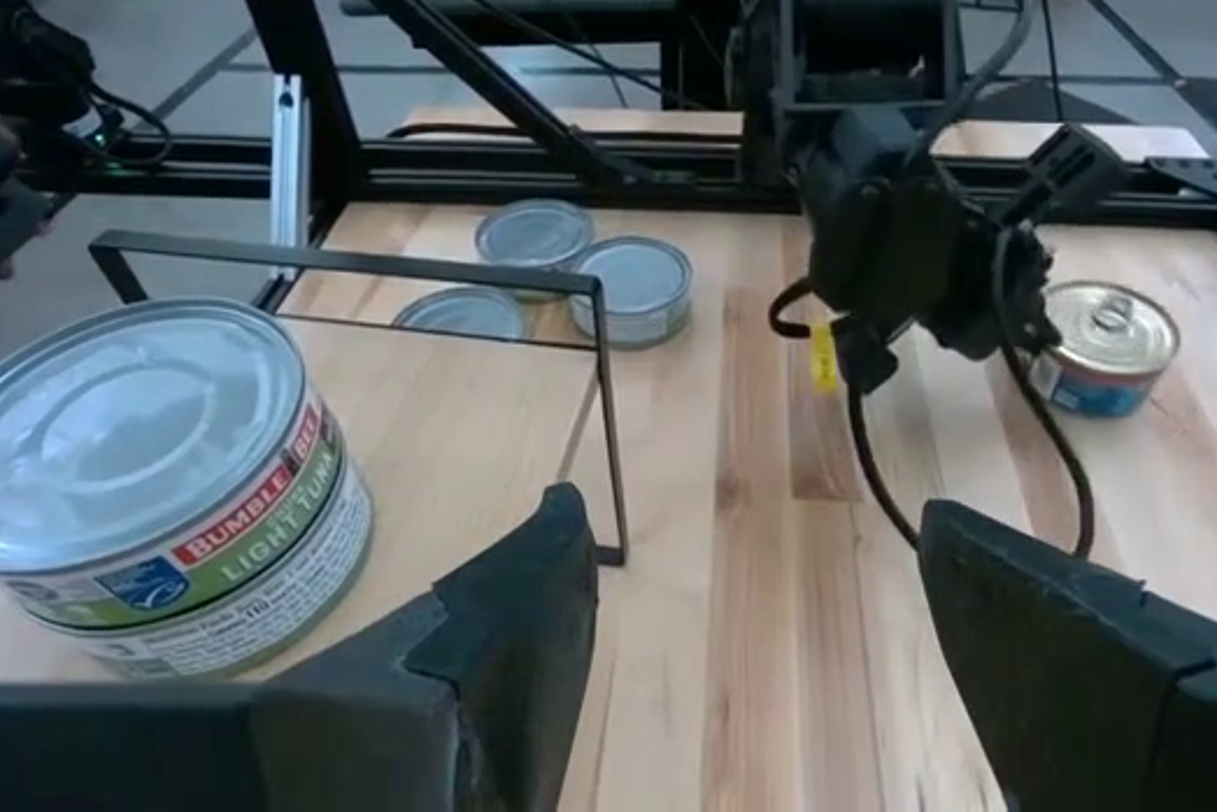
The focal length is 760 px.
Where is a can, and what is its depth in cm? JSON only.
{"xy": [1097, 373], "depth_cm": 44.4}
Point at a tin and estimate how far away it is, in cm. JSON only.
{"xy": [140, 443], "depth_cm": 18.2}
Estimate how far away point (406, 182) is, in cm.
62.9
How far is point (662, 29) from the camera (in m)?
0.827
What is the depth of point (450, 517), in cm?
24.2
